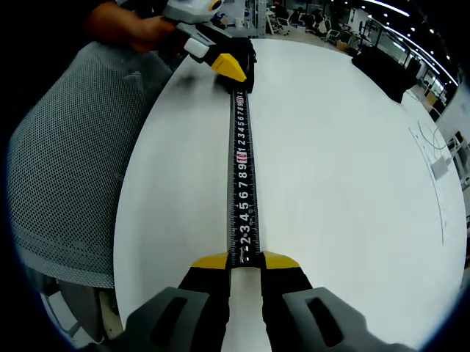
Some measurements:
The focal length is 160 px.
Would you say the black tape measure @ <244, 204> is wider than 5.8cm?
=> no
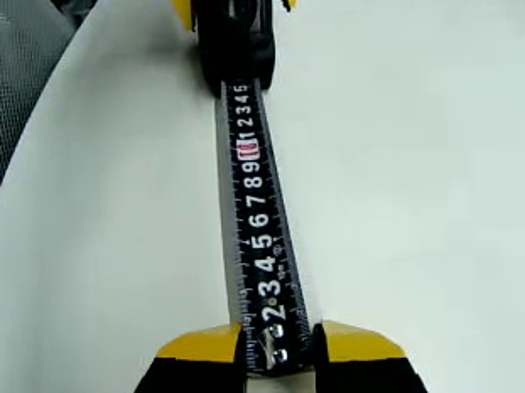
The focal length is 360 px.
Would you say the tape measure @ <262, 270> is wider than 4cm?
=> no
